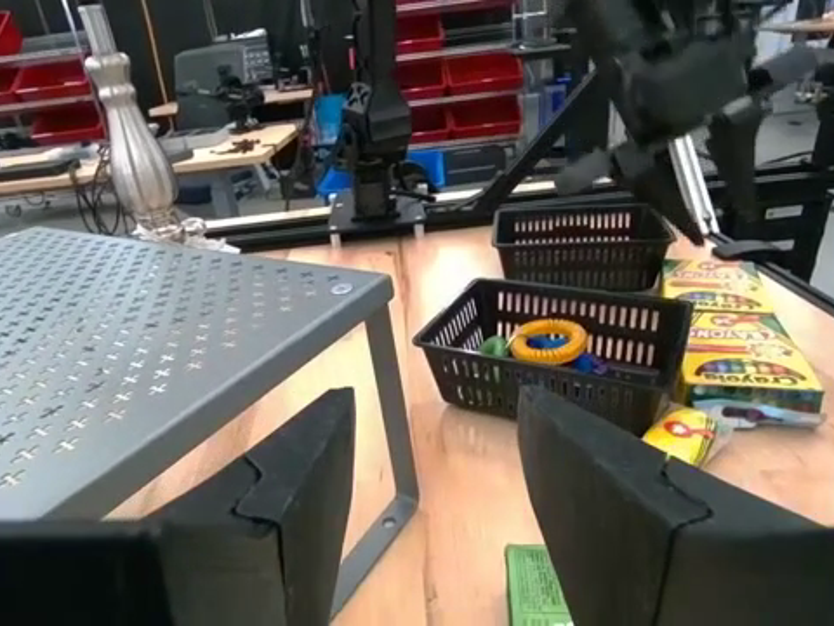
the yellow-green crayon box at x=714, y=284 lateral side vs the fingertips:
Right.
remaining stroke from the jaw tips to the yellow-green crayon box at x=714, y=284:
34 cm.
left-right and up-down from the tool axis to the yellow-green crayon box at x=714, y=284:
Right: 25 cm and down: 7 cm.
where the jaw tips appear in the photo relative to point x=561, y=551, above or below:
Above.
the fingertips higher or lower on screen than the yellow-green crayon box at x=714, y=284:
Lower.
